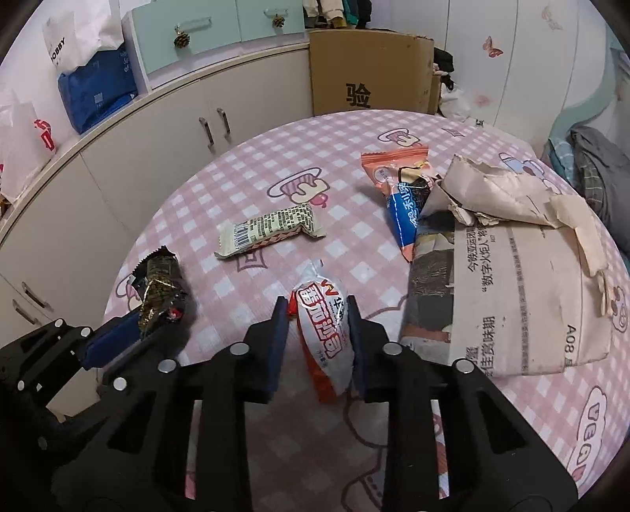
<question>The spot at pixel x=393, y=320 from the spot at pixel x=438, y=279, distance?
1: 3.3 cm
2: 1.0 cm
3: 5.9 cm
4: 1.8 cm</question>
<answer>1</answer>
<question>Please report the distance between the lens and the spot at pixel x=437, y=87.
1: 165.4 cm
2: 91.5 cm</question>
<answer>2</answer>
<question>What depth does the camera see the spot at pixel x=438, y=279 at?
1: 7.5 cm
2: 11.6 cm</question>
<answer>2</answer>
